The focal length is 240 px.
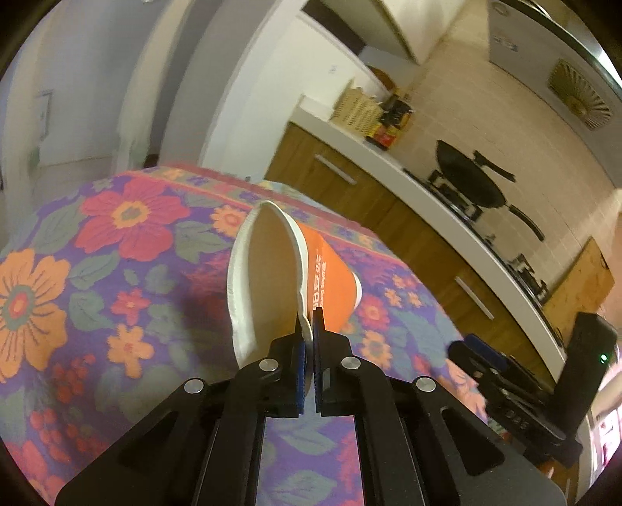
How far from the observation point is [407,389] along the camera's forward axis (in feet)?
0.222

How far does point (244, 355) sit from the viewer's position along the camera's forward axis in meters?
0.121

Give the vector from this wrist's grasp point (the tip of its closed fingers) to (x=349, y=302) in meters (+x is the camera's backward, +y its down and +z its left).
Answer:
(-0.031, -0.004, -0.026)

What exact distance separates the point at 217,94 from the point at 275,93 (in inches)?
6.22

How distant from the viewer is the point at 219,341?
0.157m

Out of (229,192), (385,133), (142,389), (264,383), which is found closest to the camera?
(264,383)

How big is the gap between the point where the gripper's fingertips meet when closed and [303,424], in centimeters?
8.2

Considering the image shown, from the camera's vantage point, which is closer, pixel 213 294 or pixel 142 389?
pixel 142 389

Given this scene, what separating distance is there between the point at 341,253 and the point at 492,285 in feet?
1.270

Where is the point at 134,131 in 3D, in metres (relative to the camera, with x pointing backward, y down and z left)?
(-0.561, -0.429, 0.601)

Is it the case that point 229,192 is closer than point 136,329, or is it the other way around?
point 136,329

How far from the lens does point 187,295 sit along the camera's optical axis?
0.557 ft

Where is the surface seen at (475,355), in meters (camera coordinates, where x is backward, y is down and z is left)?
(-0.147, 0.079, -0.132)

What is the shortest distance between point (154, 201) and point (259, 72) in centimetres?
44.5

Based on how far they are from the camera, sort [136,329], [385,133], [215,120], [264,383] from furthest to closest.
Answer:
1. [385,133]
2. [215,120]
3. [136,329]
4. [264,383]

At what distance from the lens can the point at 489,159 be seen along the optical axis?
30.43 inches

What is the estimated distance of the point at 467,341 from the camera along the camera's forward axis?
0.657ft

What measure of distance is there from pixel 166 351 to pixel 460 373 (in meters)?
0.336

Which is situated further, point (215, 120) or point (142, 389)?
point (215, 120)

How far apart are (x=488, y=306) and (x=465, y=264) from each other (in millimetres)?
120

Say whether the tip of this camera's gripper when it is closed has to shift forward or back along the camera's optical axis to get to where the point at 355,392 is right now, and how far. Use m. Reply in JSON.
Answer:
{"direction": "back", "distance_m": 0.063}

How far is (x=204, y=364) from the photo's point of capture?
139 mm

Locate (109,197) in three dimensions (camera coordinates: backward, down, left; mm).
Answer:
(-189, -68, 225)

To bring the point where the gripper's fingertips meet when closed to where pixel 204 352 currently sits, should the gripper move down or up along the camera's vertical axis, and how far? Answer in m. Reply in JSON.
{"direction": "down", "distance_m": 0.031}

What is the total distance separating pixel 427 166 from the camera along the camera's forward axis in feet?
3.150

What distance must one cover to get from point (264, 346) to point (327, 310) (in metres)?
0.041

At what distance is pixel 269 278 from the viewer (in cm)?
13.3
